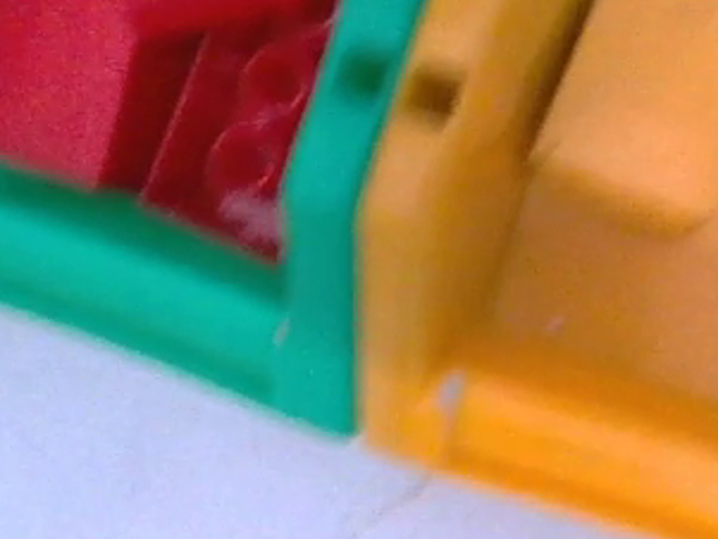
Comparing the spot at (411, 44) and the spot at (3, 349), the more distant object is the spot at (3, 349).
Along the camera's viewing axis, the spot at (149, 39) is 0.178m out.
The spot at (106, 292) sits 0.169m from the camera.
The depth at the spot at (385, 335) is 0.137m.
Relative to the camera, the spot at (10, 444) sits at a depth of 0.219m.
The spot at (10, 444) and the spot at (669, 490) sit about 0.149m from each other.
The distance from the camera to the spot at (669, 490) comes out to 0.143m.
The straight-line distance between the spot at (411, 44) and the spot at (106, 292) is 0.079m.
